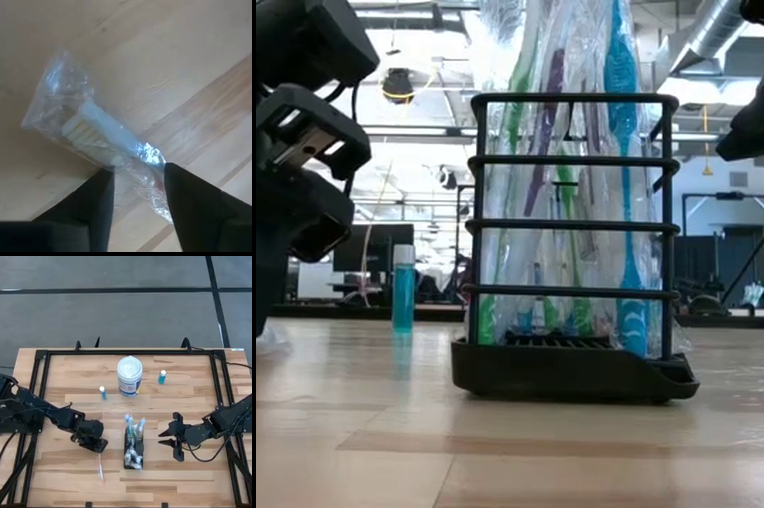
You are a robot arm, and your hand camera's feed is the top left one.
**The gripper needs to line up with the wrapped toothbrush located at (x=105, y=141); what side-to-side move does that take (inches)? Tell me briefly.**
Roughly 0.6 inches to the left.

